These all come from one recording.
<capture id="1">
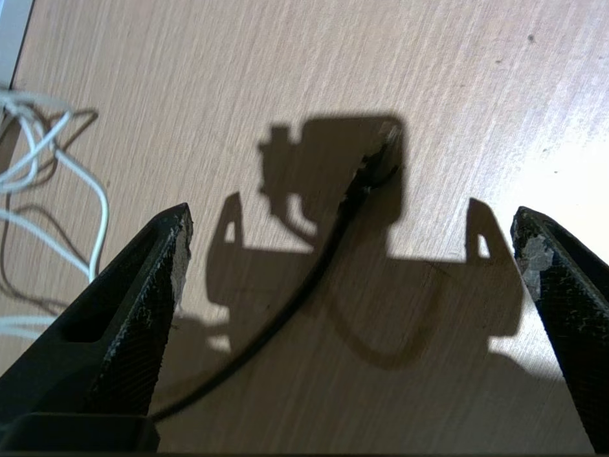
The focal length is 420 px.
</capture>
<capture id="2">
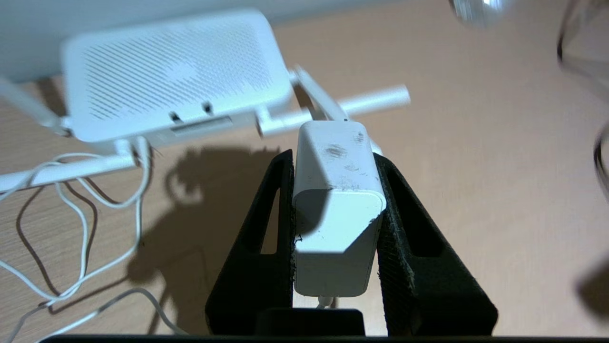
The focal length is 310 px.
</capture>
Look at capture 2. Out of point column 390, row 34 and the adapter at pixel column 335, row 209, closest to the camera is the adapter at pixel column 335, row 209.
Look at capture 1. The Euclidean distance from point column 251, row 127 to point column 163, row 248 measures 4.8 inches.
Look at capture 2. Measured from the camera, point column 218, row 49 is 11.3 inches away.
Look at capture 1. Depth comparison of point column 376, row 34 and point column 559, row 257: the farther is point column 376, row 34.
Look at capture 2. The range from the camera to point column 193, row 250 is 11.1 inches.
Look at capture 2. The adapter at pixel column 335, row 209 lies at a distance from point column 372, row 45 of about 12.8 inches.
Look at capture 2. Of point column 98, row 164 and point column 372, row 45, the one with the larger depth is point column 372, row 45.
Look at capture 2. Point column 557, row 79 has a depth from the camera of 14.6 inches.
